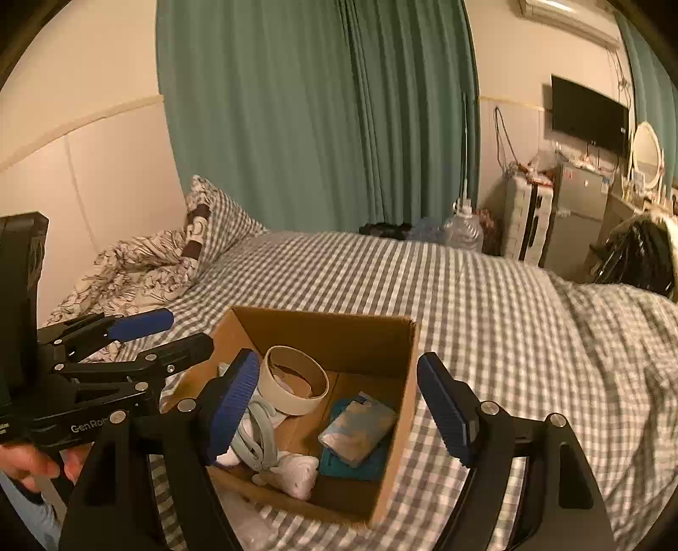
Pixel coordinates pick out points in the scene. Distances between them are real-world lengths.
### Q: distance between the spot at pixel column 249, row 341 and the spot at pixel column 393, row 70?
2.148 m

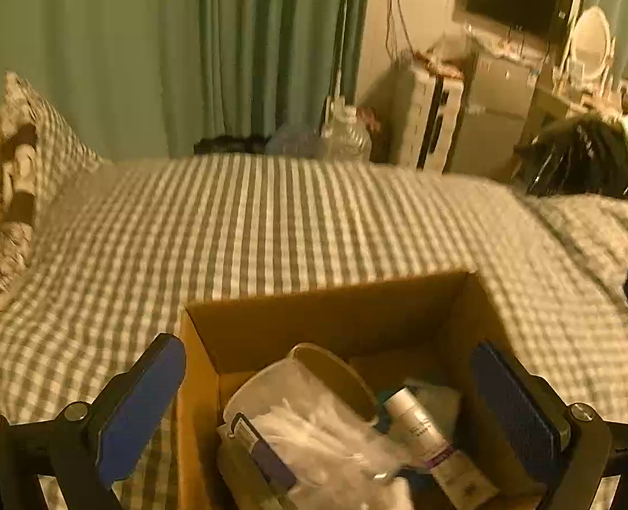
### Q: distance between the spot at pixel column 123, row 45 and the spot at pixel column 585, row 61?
2.558 m

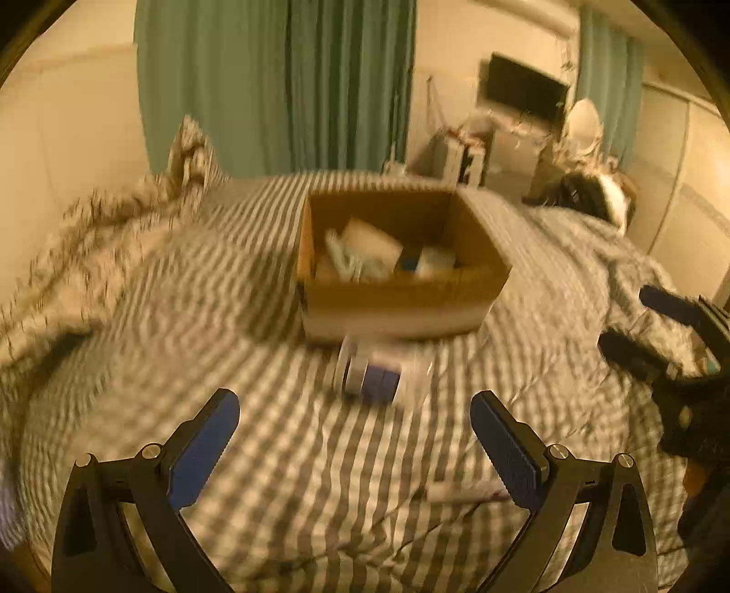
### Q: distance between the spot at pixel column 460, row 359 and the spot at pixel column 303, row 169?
2.279 m

